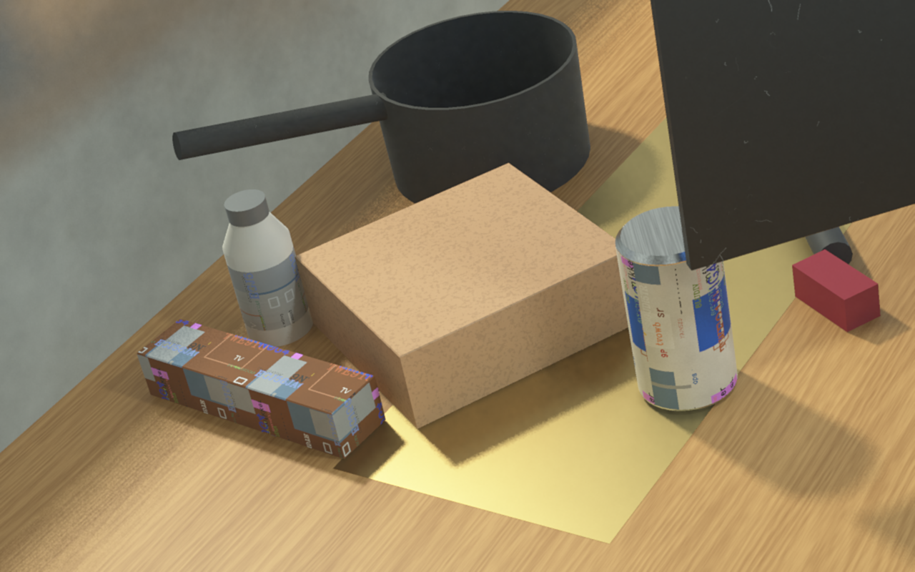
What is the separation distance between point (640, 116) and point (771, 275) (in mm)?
278

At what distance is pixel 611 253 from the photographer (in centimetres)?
128.0

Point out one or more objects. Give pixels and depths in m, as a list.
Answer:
- bottle (264, 272): 1.337 m
- can (675, 316): 1.172 m

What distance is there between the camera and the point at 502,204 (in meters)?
1.36

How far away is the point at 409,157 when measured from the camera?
58.23 inches

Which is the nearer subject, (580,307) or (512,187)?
(580,307)

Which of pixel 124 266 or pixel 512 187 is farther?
pixel 124 266

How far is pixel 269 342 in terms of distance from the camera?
4.495 feet

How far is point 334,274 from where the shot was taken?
132.4 centimetres

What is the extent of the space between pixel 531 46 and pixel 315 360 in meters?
0.41

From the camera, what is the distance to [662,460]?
3.872ft

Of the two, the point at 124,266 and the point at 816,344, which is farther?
the point at 124,266

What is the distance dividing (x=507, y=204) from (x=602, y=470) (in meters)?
0.26

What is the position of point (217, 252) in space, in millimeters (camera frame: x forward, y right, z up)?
(1774, -228, 32)

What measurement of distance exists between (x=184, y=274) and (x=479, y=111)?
1.409 ft

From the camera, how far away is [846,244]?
1307 millimetres

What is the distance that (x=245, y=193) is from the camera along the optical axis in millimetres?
1341

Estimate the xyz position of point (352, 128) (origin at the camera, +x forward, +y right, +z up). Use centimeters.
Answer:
(192.9, -10.8, 16.3)
